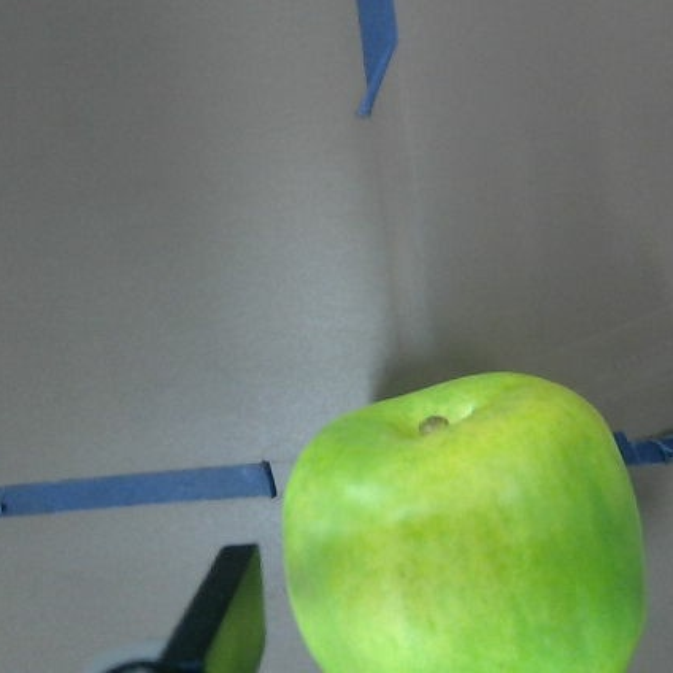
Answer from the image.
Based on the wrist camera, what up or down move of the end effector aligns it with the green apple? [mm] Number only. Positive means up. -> 15
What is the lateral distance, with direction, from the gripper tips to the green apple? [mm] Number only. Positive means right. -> -5
